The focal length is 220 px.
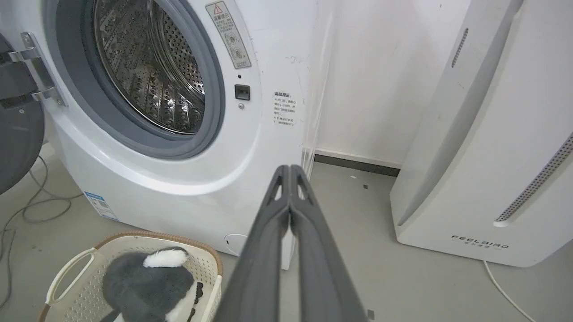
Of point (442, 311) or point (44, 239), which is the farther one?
point (44, 239)

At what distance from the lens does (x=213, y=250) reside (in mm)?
467

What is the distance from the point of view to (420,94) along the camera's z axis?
724 mm

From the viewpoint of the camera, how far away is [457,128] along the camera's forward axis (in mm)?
454

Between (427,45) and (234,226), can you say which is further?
(427,45)

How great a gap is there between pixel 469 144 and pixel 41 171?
4.681 ft

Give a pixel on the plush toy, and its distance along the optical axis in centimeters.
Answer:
(147, 281), 44.7 centimeters

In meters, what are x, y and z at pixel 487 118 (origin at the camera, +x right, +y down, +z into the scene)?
(0.367, -0.072, 0.389)

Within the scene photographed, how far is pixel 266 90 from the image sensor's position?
0.295 meters

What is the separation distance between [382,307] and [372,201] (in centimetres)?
36.1

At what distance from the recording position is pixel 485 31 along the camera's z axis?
0.379 m

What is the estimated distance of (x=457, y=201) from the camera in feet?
1.668

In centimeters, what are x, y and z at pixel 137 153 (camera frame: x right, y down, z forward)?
(-32.2, -1.0, 47.4)

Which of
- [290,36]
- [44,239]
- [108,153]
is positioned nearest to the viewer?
[290,36]

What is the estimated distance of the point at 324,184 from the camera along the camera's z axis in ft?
2.899

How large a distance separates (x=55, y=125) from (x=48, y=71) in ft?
0.400

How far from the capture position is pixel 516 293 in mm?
563

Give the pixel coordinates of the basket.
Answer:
(67,272)

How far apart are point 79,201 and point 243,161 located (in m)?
0.758
